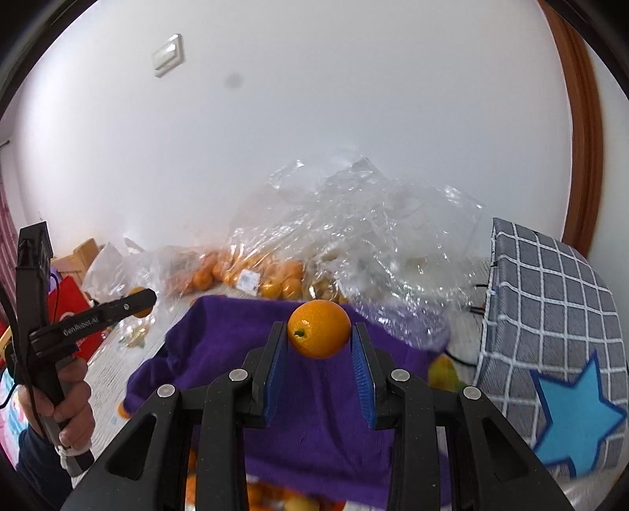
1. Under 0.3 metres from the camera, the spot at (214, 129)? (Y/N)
N
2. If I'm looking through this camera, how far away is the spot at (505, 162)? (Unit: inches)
11.7 inches
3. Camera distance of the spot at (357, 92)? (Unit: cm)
30.7 centimetres
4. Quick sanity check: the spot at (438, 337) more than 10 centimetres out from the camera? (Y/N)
Y
